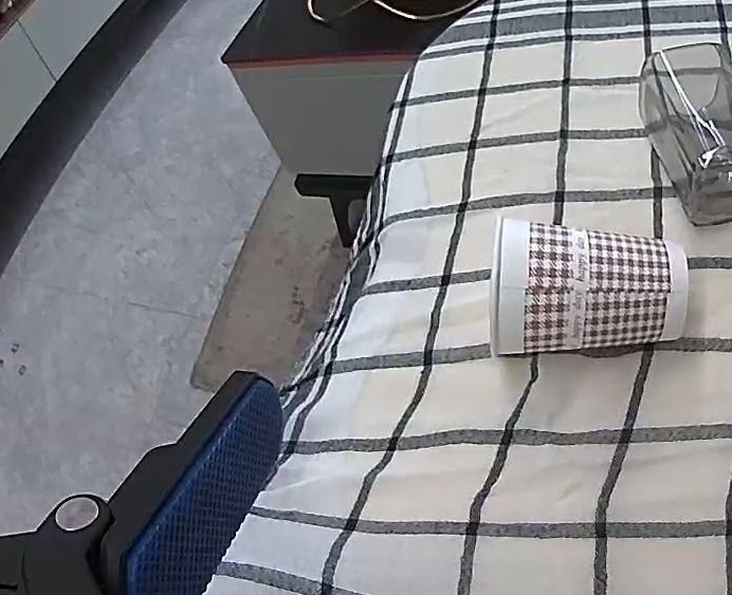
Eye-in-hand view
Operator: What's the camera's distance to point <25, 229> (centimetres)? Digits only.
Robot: 144.7
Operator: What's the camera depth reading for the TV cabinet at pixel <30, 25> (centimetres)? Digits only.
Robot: 128.9
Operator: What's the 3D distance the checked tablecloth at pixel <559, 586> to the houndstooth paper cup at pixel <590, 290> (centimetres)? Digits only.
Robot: 14.2
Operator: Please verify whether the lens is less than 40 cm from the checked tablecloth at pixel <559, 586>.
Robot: Yes
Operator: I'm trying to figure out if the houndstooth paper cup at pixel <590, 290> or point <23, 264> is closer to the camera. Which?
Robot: houndstooth paper cup at pixel <590, 290>
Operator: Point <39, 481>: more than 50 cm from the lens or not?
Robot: Yes
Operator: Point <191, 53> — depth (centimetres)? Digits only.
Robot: 160.8
